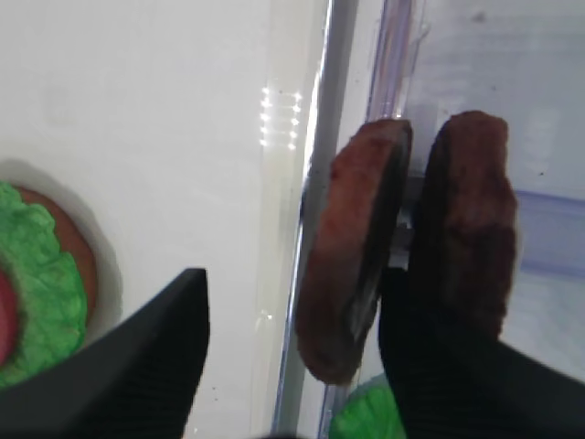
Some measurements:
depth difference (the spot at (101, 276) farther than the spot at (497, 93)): 5cm.
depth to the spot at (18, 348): 22cm.
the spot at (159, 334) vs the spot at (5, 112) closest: The spot at (159, 334).
